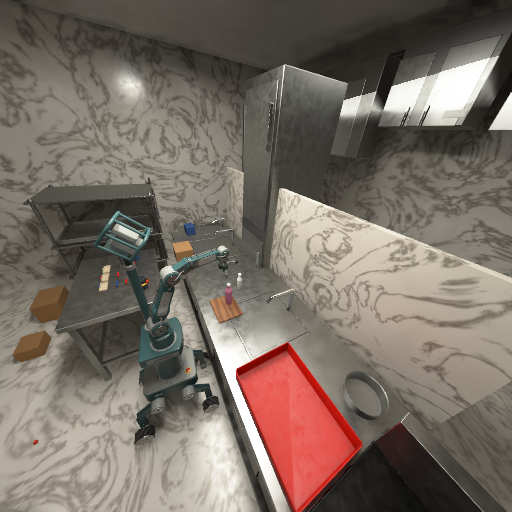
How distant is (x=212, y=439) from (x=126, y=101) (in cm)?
382.3

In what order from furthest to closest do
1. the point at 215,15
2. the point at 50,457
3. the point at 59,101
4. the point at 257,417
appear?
the point at 59,101 → the point at 215,15 → the point at 50,457 → the point at 257,417

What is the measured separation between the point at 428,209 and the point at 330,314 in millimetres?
1947

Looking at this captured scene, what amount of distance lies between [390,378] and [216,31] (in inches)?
135.90

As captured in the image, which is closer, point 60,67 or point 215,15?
point 215,15

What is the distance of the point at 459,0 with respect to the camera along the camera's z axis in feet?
4.356

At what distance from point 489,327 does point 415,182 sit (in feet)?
7.224

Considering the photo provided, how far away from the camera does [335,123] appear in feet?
5.151

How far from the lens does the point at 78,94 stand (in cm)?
217.5

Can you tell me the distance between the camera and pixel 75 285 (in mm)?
1656

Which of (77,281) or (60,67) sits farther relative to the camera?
(60,67)

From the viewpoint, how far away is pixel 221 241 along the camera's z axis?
248.7 centimetres

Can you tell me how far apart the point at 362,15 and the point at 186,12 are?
155.6 centimetres

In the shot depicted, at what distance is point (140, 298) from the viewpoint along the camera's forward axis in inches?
47.13

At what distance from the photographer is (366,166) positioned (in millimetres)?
2691

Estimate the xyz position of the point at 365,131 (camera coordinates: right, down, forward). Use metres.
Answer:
(1.189, -1.352, 2.008)

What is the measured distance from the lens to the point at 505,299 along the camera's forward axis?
2.126 ft

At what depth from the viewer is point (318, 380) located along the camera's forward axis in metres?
1.108

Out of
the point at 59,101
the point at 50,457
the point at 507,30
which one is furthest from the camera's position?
the point at 59,101

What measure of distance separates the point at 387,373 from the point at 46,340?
3204 mm

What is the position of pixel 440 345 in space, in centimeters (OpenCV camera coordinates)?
(83.8, 40.7, 84.0)

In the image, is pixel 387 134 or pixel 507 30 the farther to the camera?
pixel 387 134

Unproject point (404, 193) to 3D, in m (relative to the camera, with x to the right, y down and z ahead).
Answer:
(1.896, -0.798, 2.360)
